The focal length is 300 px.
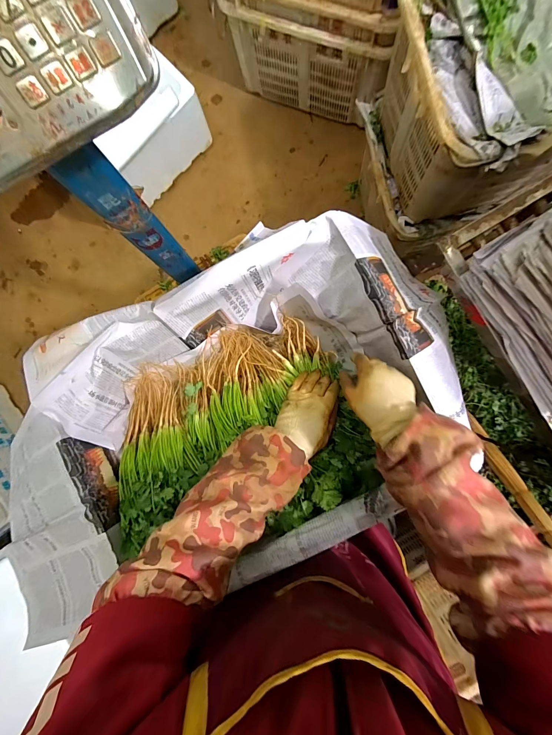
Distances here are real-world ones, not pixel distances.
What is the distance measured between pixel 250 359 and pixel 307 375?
0.12m

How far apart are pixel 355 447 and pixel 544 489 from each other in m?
1.20

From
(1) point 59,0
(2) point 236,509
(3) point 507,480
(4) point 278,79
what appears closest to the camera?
(1) point 59,0

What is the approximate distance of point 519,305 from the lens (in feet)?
1.40

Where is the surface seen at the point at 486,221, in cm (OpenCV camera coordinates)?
(36.0, -25.1, 50.6)

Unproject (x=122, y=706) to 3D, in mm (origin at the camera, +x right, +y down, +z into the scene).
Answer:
(-106, 233, 203)

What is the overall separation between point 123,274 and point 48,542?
1101 mm

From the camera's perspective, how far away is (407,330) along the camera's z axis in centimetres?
42.3

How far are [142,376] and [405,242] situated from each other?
924 millimetres

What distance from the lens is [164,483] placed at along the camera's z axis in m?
0.47

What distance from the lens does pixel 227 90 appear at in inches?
57.68

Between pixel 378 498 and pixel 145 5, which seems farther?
pixel 145 5

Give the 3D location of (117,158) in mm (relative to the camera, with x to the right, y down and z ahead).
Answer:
(-526, -693, 983)

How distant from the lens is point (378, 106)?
0.95 m

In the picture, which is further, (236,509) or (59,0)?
(236,509)

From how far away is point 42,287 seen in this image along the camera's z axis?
141.8 cm

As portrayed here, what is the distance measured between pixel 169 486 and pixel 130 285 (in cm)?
111.8

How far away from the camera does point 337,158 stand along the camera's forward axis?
4.476ft

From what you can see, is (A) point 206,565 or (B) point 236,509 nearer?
(A) point 206,565

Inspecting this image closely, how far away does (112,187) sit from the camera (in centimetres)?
36.2

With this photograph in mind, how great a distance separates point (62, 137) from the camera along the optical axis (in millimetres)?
245

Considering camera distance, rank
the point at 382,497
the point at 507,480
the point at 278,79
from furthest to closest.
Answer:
the point at 278,79
the point at 507,480
the point at 382,497

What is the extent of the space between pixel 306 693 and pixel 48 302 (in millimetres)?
1697
